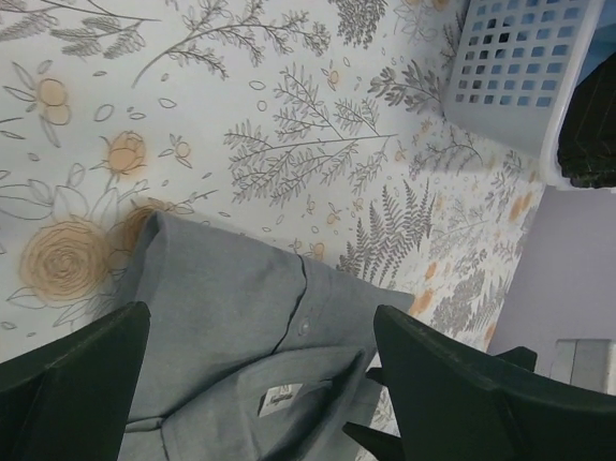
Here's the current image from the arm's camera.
Operator: How far ahead along the tool axis is the grey cloth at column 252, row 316 from the TCP?
Robot: About 0.045 metres.
Operator: How far laterally do the gripper fingers have to travel to be aligned with the grey cloth?
Robot: Left by 0.005 metres.
